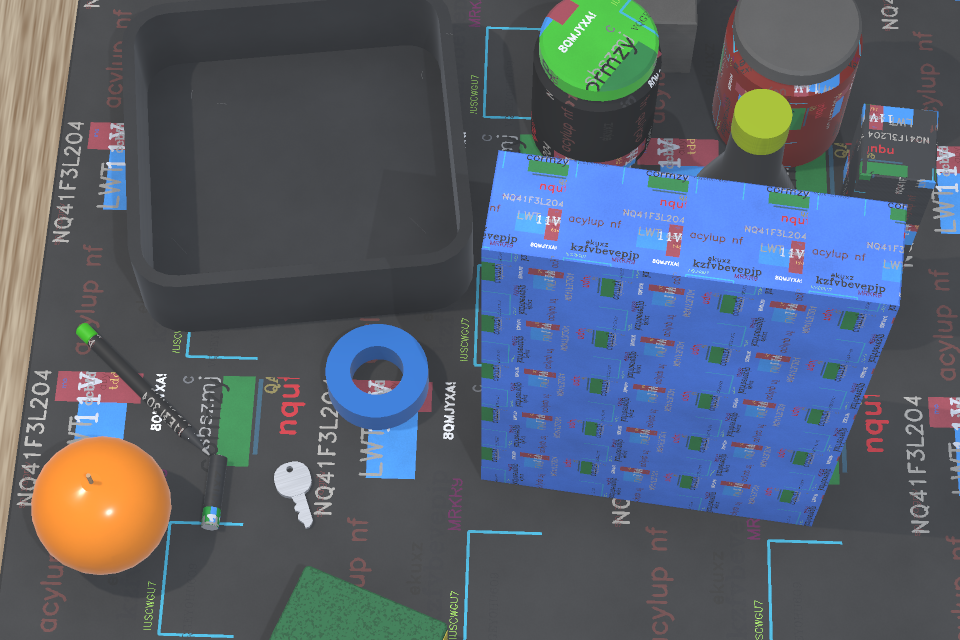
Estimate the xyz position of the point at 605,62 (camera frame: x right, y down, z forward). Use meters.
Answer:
(0.074, -0.153, 1.273)

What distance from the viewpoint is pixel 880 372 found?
4.268 feet

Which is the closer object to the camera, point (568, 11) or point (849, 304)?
point (849, 304)

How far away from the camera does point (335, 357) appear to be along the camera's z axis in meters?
1.284

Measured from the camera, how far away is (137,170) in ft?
4.237

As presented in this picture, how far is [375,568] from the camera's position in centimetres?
124.7

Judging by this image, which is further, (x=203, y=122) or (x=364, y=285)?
(x=203, y=122)

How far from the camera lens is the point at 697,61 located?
4.585 feet

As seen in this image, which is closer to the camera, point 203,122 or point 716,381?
point 716,381

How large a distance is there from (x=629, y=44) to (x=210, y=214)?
284 mm

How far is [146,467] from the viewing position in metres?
1.210

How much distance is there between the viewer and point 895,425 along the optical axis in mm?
1286

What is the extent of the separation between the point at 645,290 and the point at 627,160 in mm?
340

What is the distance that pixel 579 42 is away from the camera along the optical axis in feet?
4.197

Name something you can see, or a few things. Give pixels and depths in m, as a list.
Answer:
- battery [214, 492]: 1.256 m

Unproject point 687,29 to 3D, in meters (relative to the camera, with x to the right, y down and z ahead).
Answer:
(0.130, -0.182, 1.347)

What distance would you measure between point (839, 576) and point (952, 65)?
363 millimetres

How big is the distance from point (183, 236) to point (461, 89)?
0.671 feet
